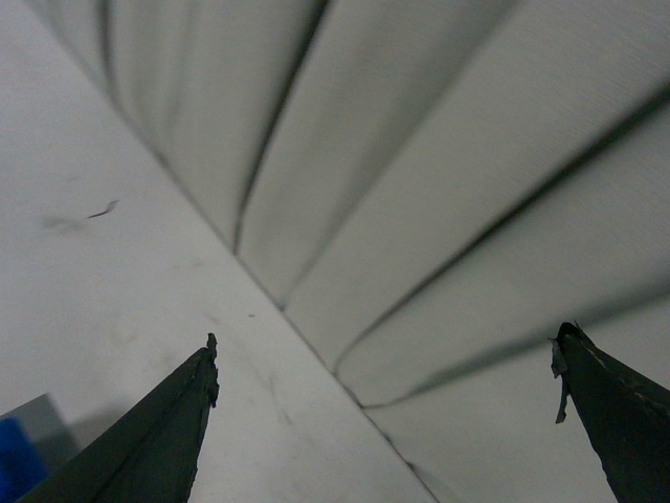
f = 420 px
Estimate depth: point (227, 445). Maybe 34.3 cm.
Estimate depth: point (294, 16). Maybe 23.8 cm.
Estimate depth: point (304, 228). Maybe 33.7 cm.
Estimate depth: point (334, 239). Maybe 31.6 cm.
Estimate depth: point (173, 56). Maybe 33.4 cm.
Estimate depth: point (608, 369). Maybe 8.3 cm.
